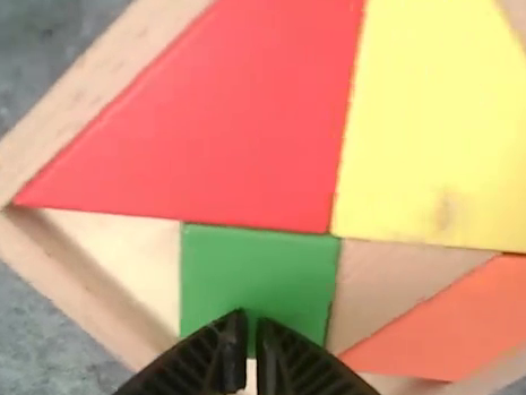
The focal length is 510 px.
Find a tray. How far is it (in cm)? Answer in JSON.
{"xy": [78, 102], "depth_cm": 10.0}
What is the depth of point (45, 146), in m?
0.104
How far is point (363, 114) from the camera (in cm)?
10.0
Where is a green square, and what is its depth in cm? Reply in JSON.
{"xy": [259, 272], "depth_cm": 11.7}
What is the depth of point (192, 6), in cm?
9.2
